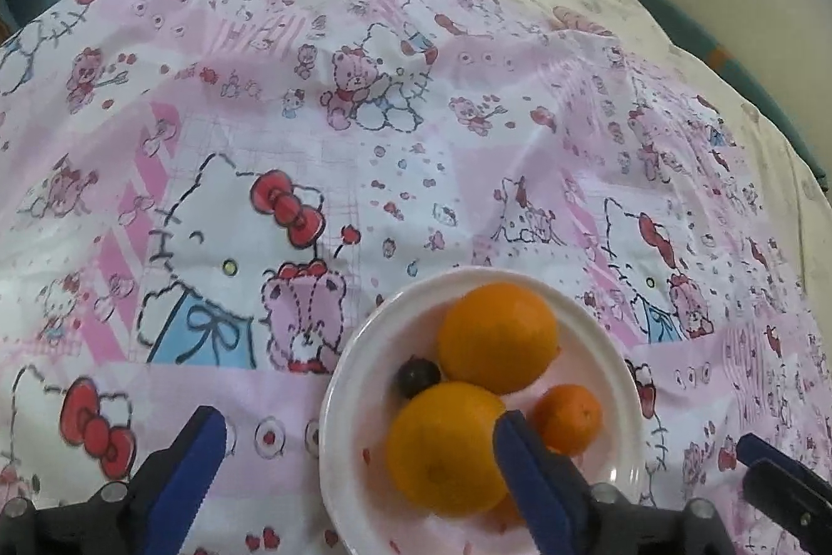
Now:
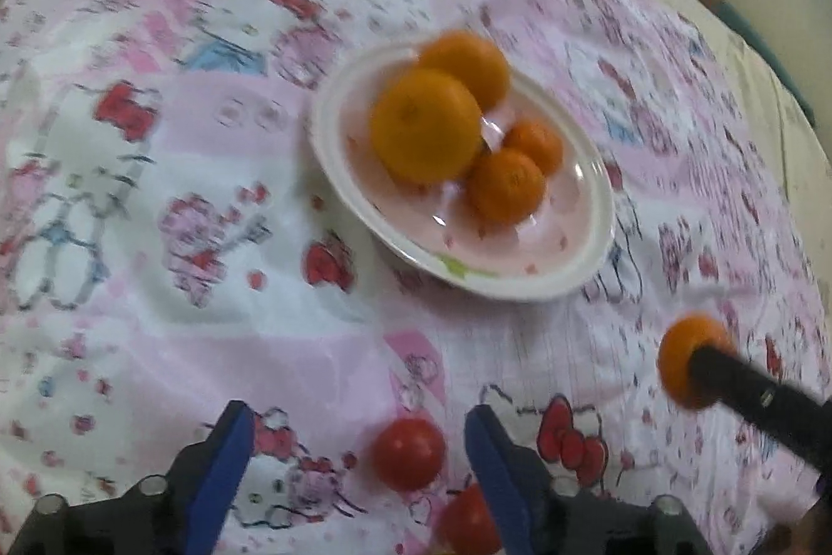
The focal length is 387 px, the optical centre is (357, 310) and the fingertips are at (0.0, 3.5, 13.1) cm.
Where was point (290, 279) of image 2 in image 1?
out of view
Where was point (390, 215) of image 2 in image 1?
[408, 545]
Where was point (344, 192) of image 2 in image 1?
[353, 545]
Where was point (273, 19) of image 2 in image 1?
[261, 246]
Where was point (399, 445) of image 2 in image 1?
out of view
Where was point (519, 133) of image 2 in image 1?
[557, 411]
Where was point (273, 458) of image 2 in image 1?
out of view
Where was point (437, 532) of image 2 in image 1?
out of view
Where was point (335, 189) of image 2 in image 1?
[345, 543]
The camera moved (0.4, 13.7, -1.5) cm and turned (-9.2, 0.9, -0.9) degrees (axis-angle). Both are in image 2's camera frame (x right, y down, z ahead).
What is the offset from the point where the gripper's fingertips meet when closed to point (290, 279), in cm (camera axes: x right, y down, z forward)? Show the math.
In image 1: out of view, so can't triangulate
Depth by eye: about 17.7 cm
Right of the camera = (x - centre x) * depth / focal length = (290 - 357) * 17.7 / 387 = -3.1 cm
Down from the camera = (y - centre y) * depth / focal length = (279 - 310) * 17.7 / 387 = -1.4 cm
Offset = (right, down, depth) - fingertips = (-3.1, -1.4, 17.7) - (0.0, 3.5, 13.1) = (-3.1, -4.9, 4.6) cm
Between the fingers? no
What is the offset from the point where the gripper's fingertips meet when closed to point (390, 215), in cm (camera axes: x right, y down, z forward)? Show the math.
In image 1: (408, 545)
Lens distortion: too large to triangulate
Depth by eye: about 19.5 cm
Right of the camera = (x - centre x) * depth / focal length = (390 - 357) * 19.5 / 387 = 1.7 cm
Down from the camera = (y - centre y) * depth / focal length = (215 - 310) * 19.5 / 387 = -4.8 cm
Offset = (right, down, depth) - fingertips = (1.7, -4.8, 19.5) - (0.0, 3.5, 13.1) = (1.7, -8.3, 6.4) cm
Between the fingers? no
